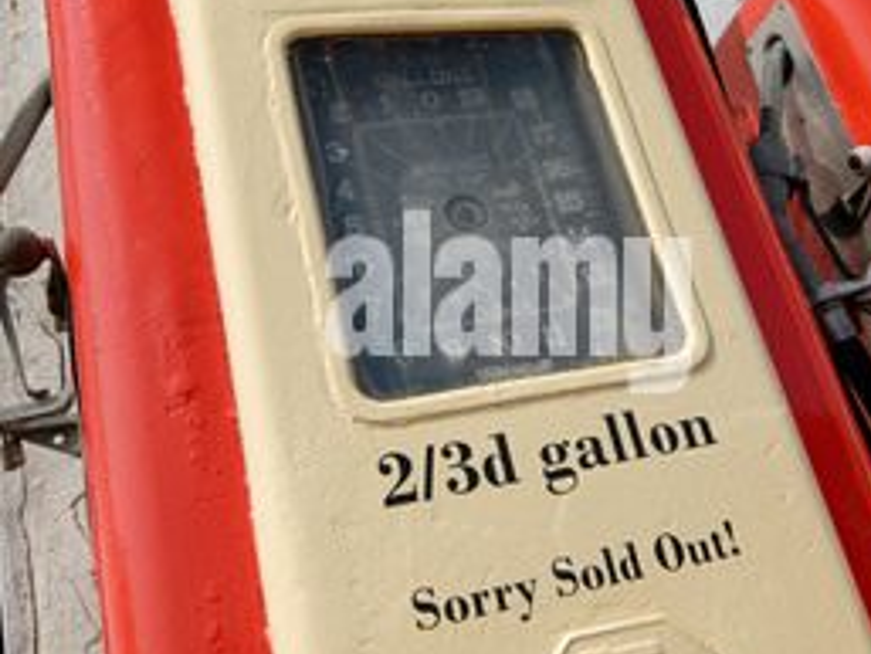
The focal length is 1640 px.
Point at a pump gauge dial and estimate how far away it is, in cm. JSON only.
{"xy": [466, 205], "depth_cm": 150.0}
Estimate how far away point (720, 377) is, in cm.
145.4
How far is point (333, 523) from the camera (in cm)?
131.8
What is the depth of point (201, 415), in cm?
137.2
